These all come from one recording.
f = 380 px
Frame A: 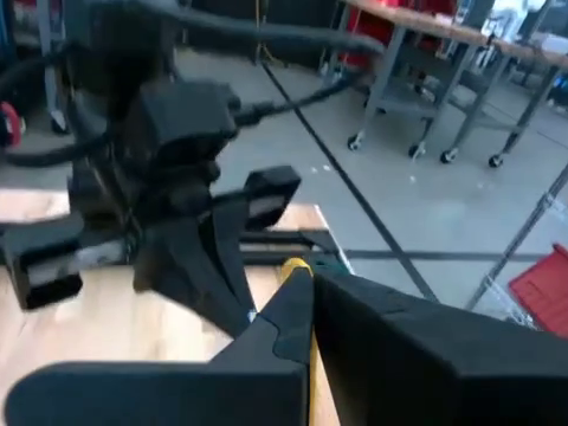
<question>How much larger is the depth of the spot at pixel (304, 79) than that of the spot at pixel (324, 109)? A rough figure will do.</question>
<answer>0.9 metres</answer>
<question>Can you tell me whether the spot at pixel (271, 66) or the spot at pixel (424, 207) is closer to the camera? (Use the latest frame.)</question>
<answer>the spot at pixel (424, 207)</answer>
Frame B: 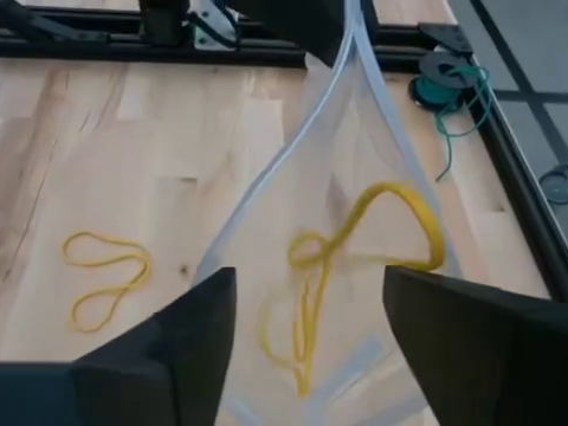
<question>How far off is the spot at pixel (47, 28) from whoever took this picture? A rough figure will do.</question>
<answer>0.4 metres</answer>
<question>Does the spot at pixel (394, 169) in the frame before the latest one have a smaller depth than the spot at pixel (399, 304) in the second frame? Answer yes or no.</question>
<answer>no</answer>
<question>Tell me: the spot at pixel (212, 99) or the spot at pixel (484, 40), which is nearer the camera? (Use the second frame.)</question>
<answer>the spot at pixel (212, 99)</answer>
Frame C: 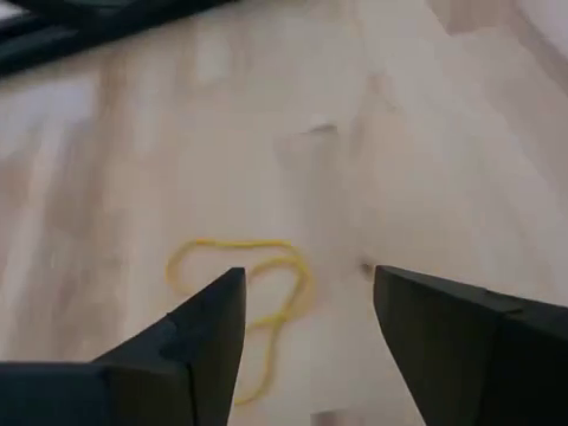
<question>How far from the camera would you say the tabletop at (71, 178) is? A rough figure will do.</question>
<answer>0.3 metres</answer>
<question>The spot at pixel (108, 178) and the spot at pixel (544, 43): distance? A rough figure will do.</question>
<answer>0.3 metres</answer>
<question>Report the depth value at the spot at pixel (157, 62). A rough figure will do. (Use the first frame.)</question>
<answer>0.2 metres</answer>
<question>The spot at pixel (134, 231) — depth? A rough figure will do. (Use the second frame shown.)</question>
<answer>0.3 metres</answer>
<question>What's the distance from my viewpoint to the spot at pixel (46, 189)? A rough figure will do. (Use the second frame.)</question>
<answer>0.3 metres</answer>
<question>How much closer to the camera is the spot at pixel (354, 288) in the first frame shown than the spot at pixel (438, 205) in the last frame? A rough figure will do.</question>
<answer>0.1 metres</answer>
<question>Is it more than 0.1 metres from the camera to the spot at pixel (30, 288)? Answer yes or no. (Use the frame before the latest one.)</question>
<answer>yes</answer>
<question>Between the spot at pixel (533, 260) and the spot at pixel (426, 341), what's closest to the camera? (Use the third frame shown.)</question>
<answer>the spot at pixel (426, 341)</answer>
